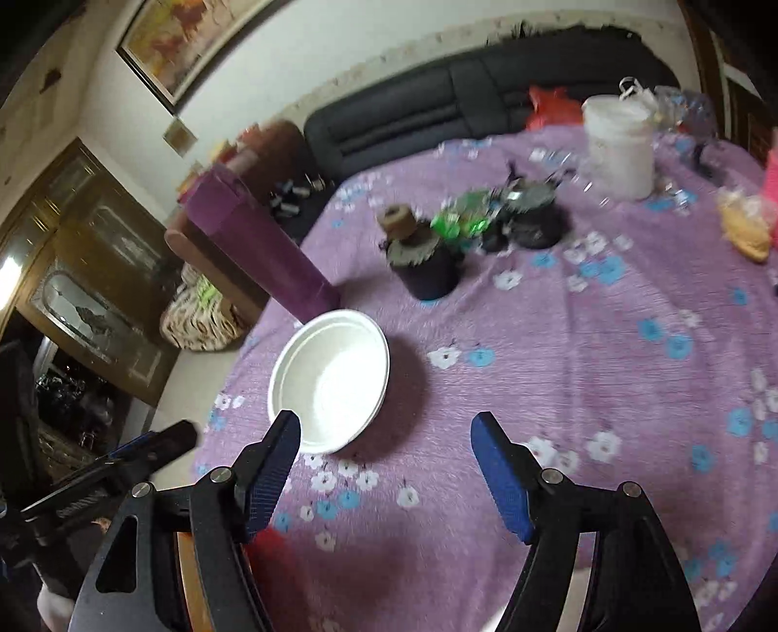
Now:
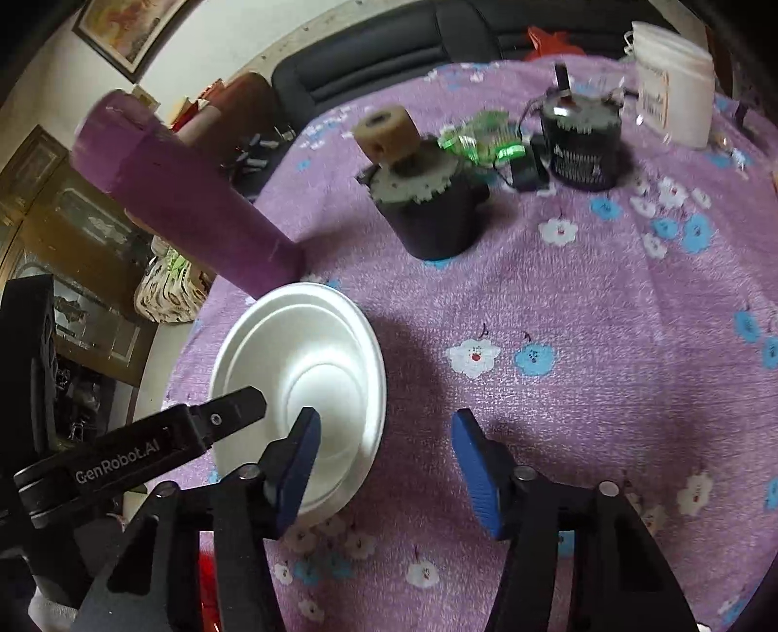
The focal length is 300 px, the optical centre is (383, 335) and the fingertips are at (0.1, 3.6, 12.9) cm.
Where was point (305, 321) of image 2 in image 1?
[342, 335]
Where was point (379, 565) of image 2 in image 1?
[379, 494]
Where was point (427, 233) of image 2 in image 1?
[421, 283]
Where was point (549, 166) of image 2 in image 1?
[509, 232]
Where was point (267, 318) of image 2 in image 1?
[318, 333]
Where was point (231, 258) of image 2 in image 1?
[291, 294]
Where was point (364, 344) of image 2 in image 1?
[381, 348]
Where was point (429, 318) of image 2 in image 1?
[419, 335]
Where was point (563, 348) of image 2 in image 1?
[499, 350]
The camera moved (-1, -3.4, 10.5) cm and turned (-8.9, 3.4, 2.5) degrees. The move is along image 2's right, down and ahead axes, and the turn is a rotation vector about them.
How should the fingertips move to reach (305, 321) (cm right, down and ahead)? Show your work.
Match in image 1: (342, 335)
Lens distortion: small
Without the rotation = (342, 335) rotated by (8.9, -3.4, -2.5) degrees = (322, 290)
Shift in y = 290 - 321 = -31 px
Pixels from centre = 290 - 335 = -45 px
Depth = (focal length * move down - pixels from centre * move ahead) / shift = (300 * (-3.4) - (-45) * 10.5) / (-31) = (-1020 - (-472.5)) / (-31) = -547.5 / (-31) = 17.7 cm
Right of the camera = (x - centre x) * depth / focal length = (305 - 383) * 17.7 / 300 = -4.6 cm
Down from the camera = (y - centre y) * depth / focal length = (321 - 335) * 17.7 / 300 = -0.8 cm
From the fingertips = (right, down, depth) - fingertips = (-4.6, -0.8, 17.7) - (0.1, 3.6, 12.9) = (-4.7, -4.4, 4.8) cm
Would the fingertips close on that exact spot? no
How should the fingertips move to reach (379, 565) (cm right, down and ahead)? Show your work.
Match in image 1: (379, 494)
Lens distortion: too large to triangulate
Depth by eye ≈ 13.0 cm
Right of the camera ≈ -0.2 cm
Down from the camera ≈ 12.8 cm
From the fingertips = (right, down, depth) - fingertips = (-0.2, 12.8, 13.0) - (0.1, 3.6, 12.9) = (-0.3, 9.2, 0.1) cm
Would the fingertips close on that exact spot? no
